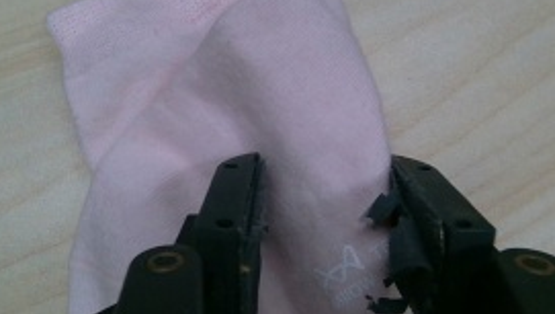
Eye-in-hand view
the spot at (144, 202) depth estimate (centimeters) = 9.6
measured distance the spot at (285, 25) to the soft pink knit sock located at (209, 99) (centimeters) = 2.3
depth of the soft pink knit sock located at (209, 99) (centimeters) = 10.1
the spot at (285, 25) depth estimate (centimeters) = 9.9
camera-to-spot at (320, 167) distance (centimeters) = 9.0
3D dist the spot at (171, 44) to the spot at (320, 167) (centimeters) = 5.7
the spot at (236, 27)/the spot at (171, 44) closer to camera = spot at (236, 27)
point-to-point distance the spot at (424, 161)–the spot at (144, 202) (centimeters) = 7.3
